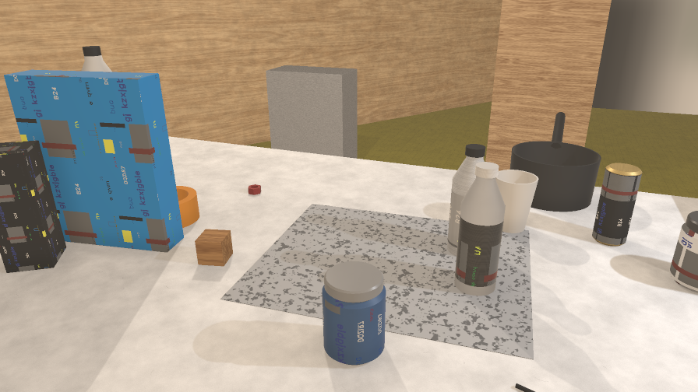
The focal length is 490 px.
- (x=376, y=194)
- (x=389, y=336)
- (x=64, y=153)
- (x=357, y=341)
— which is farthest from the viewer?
(x=376, y=194)

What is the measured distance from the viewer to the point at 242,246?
84.7 centimetres

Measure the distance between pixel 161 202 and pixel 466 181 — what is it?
0.488 meters

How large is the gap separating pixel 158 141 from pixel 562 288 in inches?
25.75

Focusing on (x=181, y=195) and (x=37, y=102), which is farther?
(x=181, y=195)

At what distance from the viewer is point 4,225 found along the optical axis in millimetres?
746

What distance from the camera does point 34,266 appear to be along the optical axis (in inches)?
30.70

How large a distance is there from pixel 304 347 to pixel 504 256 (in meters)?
0.379

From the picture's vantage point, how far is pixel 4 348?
2.002 ft

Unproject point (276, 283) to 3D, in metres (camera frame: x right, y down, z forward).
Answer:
(-0.108, 0.131, 0.740)

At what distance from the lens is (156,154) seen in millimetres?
778

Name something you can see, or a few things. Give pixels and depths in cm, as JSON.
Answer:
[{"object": "box", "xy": [27, 210], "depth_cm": 74.5}, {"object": "pot", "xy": [558, 180], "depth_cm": 94.4}, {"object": "jar", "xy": [354, 313], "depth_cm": 54.3}, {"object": "can", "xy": [616, 204], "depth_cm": 80.8}]

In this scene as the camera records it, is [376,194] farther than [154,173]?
Yes

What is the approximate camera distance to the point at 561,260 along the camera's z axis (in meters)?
0.798

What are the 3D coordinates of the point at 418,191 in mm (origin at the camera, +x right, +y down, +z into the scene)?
(151, -9, 1071)

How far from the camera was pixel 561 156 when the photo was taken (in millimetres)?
1083

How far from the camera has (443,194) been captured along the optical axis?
1058 millimetres

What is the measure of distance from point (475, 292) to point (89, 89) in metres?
0.645
